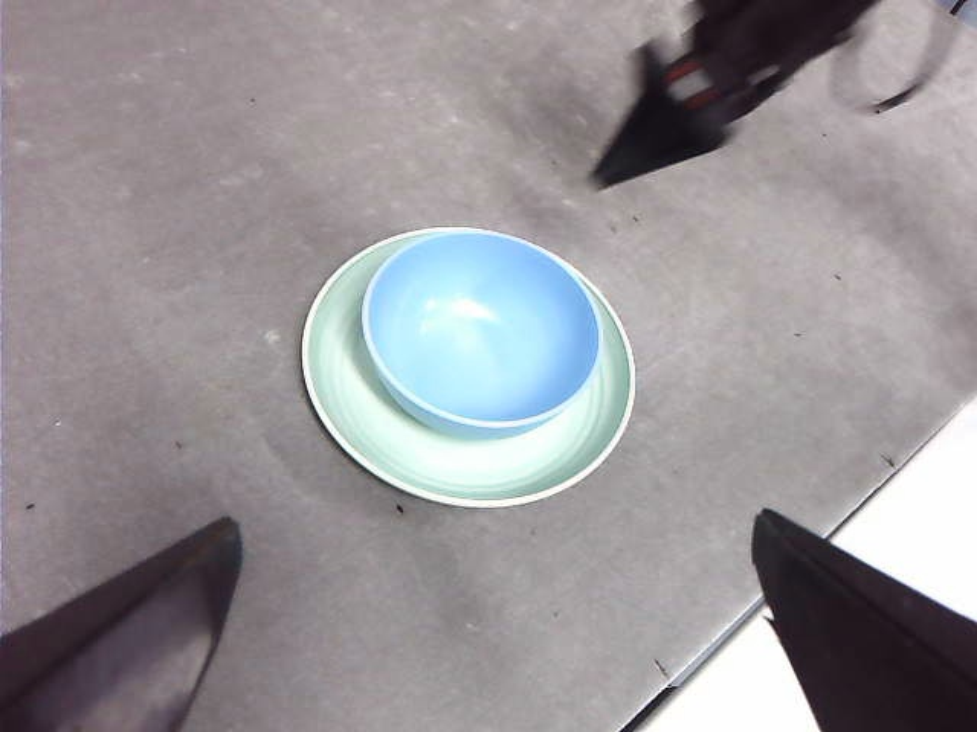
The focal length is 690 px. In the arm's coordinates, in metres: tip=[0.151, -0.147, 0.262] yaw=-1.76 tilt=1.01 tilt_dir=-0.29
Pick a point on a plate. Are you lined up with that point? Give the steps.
Plate: at (457, 471)
Spot straight below the gripper: below the picture
Error right in the picture ~ 0.010 m
Error up in the picture ~ 0.137 m
Picture right, in the arm's axes = (cos(yaw), sin(yaw)) = (cos(-1.76), sin(-1.76)) = (-0.188, -0.982)
Picture up, in the arm's axes = (-sin(yaw), cos(yaw)) = (0.982, -0.188)
Move = error right * picture right + error up * picture up = 0.010 * (-0.188, -0.982) + 0.137 * (0.982, -0.188) = (0.133, -0.036) m
Target = tip + move = (0.151, -0.147) + (0.133, -0.036) = (0.284, -0.183) m
Distance to move = sqrt(0.133**2 + (-0.036)**2) = 0.138 m
Lined up (within 0.02 m)? 0.138 >= 0.02, so no
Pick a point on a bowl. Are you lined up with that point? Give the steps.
Bowl: at (481, 330)
Spot straight below the gripper: below the picture
Error right in the picture ~ 0.023 m
Error up in the picture ~ 0.238 m
Picture right, in the arm's axes = (cos(yaw), sin(yaw)) = (cos(-1.76), sin(-1.76)) = (-0.188, -0.982)
Picture up, in the arm's axes = (-sin(yaw), cos(yaw)) = (0.982, -0.188)
Move = error right * picture right + error up * picture up = 0.023 * (-0.188, -0.982) + 0.238 * (0.982, -0.188) = (0.229, -0.067) m
Target = tip + move = (0.151, -0.147) + (0.229, -0.067) = (0.380, -0.214) m
Distance to move = sqrt(0.229**2 + (-0.067)**2) = 0.239 m
Lined up (within 0.02 m)? 0.239 >= 0.02, so no
